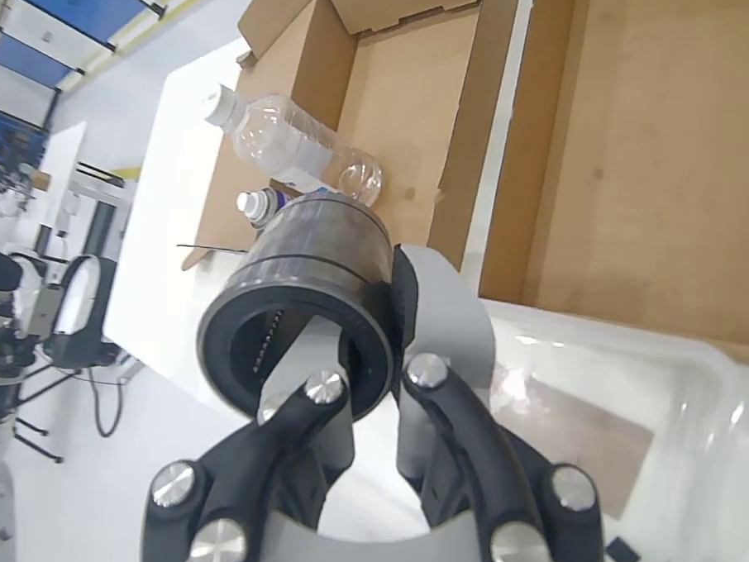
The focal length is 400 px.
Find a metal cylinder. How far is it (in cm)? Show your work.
Position in the image: (325, 254)
Edge pixels: (211, 305), (388, 305)
Size in pixels = 388 - 211 = 177 px
Physical size ≈ 4.7 cm
Distance = focal length · physical size / size in pixels = 400 · 4.7 / 177 = 10.6 cm
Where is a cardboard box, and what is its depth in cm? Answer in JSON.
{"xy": [703, 173], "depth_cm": 24.4}
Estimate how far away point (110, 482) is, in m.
2.384
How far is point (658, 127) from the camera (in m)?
0.264
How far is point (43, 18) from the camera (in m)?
4.110
